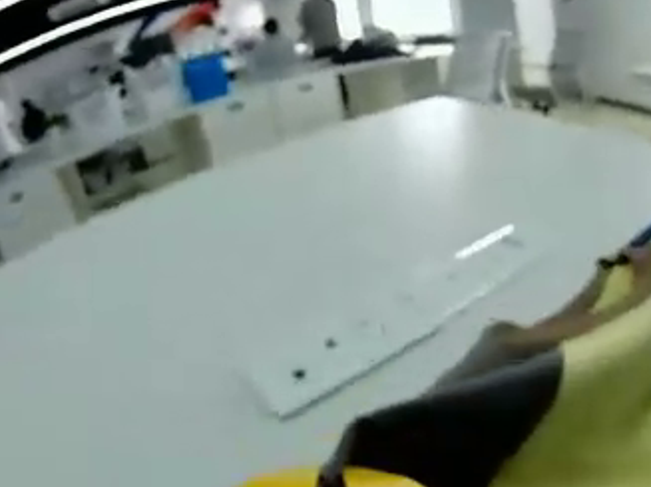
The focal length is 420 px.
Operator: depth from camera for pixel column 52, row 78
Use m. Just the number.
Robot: 4.83
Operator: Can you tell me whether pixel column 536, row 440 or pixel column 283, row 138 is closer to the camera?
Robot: pixel column 536, row 440
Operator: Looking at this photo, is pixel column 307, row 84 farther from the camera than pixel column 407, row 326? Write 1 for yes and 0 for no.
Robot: 1
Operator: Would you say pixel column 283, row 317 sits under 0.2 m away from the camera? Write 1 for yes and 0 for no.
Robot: 0
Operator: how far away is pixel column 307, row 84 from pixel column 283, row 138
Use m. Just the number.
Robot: 0.33
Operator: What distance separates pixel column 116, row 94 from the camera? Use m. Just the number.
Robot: 1.75
